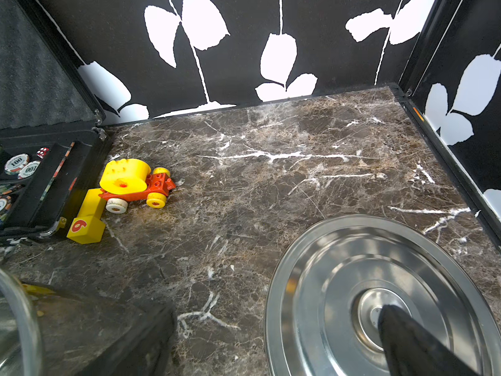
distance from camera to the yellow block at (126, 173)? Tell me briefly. About 306 mm.
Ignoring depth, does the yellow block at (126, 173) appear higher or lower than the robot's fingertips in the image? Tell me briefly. In the image, the yellow block at (126, 173) appears higher than the robot's fingertips.
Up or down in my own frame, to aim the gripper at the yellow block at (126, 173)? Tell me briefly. You'd move down.
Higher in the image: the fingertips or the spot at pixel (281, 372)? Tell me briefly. In the image, the fingertips appear higher than the spot at pixel (281, 372).
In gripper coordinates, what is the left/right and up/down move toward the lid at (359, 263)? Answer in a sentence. Move the gripper 108 mm to the right and 108 mm down.
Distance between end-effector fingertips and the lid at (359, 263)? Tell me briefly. It's 209 mm.
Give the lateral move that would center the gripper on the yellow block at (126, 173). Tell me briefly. That's 219 mm to the left.
